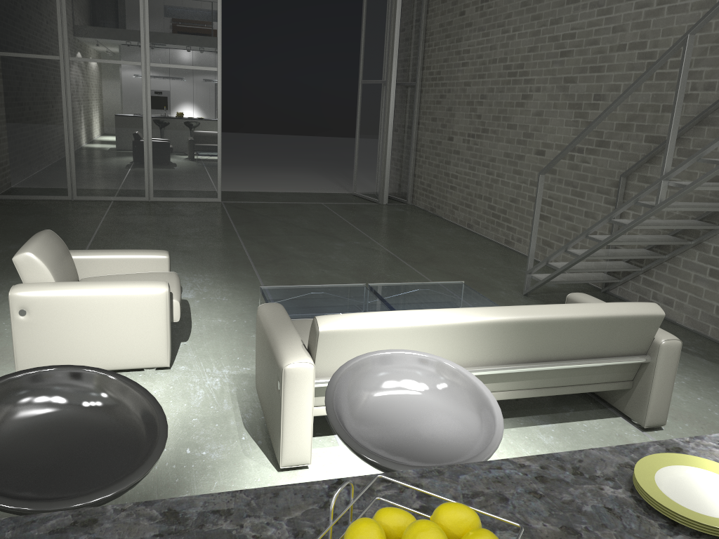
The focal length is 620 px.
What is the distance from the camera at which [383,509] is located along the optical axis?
2.56ft

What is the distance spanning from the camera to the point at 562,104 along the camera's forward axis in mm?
6637

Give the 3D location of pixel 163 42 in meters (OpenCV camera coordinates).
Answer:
(-2.85, -3.31, 9.07)

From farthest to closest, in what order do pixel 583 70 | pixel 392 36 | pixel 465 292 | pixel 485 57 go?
pixel 392 36 > pixel 485 57 > pixel 583 70 > pixel 465 292

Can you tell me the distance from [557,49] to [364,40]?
15.9ft

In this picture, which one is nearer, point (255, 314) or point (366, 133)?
point (255, 314)

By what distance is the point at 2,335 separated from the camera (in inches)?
162

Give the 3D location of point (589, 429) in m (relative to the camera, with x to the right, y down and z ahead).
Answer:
(1.22, 0.85, 3.32)

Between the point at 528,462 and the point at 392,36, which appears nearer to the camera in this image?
the point at 528,462

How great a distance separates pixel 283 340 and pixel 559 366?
1.37 meters

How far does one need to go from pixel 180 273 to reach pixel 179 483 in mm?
3383

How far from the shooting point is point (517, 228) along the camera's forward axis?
7.55 meters

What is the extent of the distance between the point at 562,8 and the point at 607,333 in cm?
475

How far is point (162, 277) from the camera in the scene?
4.15 m

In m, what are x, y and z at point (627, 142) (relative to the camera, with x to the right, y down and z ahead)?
(2.45, -1.17, 5.70)

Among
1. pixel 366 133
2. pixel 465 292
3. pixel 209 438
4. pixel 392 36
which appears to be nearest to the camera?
pixel 209 438

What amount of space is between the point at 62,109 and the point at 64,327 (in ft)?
21.7

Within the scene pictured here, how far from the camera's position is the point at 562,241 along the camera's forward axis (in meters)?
6.67

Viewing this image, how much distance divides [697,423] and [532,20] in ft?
17.2

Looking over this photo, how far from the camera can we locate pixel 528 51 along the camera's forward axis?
23.8 feet

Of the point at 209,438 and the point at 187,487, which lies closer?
the point at 187,487

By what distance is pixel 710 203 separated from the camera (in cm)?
455

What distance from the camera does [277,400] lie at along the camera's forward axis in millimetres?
2719
